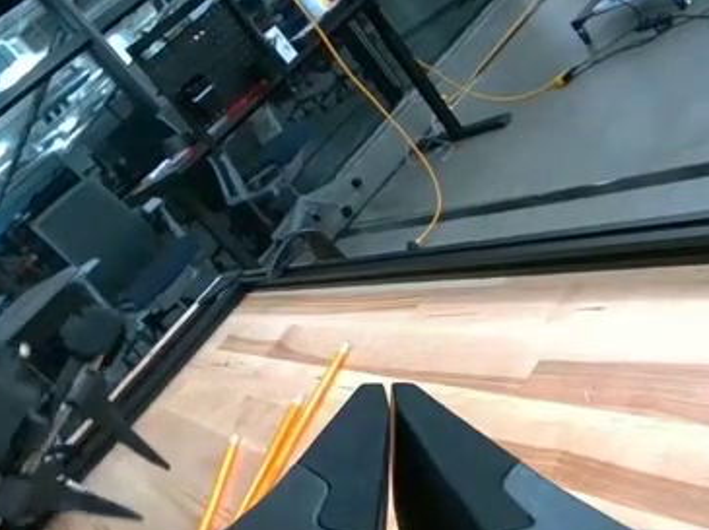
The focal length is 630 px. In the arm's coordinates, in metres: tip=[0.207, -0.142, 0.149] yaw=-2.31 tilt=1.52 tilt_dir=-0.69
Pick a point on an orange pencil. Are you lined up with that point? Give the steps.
Orange pencil: at (232, 449)
Spot straight below the gripper: below the image
Offset right in the image: about -0.236 m
Offset up in the image: about 0.327 m
Image right, in the arm's axes = (cos(yaw), sin(yaw)) = (cos(-2.31), sin(-2.31)) = (-0.674, -0.739)
Image up, in the arm's axes = (-sin(yaw), cos(yaw)) = (0.739, -0.674)
Move = offset right * image right + offset up * image up = -0.236 * (-0.674, -0.739) + 0.327 * (0.739, -0.674) = (0.401, -0.046) m
New position = tip + move = (0.207, -0.142) + (0.401, -0.046) = (0.608, -0.188) m
Distance to move = sqrt(0.401^2 + (-0.046)^2) = 0.404 m
Lined up (within 0.02 m)? 0.404 >= 0.02, so no
